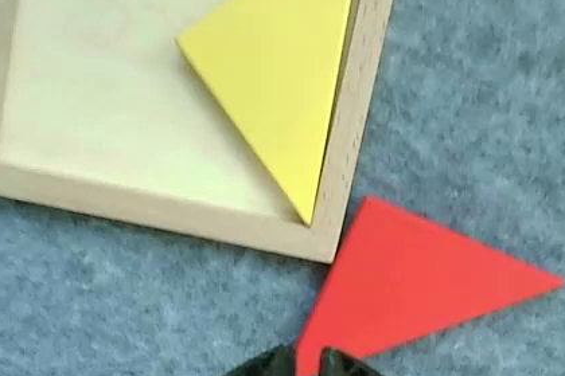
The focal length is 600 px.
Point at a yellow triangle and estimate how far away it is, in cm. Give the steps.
Pixel: (264, 51)
Endpoints: (181, 48), (336, 75)
Span in pixels = sqrt((336 - 181)^2 + (75 - 48)^2) = 157 px
Physical span: about 4.6 cm
Depth = focal length * physical span / span in pixels = 600 * 4.6 / 157 = 17.6 cm
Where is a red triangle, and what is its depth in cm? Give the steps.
Pixel: (408, 277)
Endpoints: (385, 201), (432, 332)
Span in pixels = sqrt((432 - 385)^2 + (332 - 201)^2) = 139 px
Physical span: about 4.5 cm
Depth = focal length * physical span / span in pixels = 600 * 4.5 / 139 = 19.4 cm
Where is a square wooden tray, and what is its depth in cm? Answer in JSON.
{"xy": [76, 121], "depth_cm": 19.1}
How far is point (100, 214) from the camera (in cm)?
18.8
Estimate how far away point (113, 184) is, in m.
0.192
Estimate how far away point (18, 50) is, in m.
0.188
